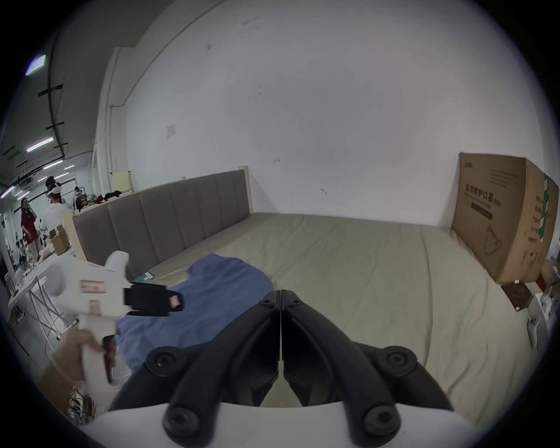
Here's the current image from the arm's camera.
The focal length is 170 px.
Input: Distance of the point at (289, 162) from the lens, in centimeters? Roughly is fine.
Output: 106 cm
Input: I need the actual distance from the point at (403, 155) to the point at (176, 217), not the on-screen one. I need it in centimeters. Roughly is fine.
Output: 128 cm
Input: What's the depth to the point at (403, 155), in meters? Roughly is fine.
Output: 0.73 m
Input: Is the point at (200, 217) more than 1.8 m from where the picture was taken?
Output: no
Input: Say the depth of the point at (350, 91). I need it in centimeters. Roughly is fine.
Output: 72 cm
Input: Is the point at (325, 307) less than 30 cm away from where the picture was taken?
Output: no
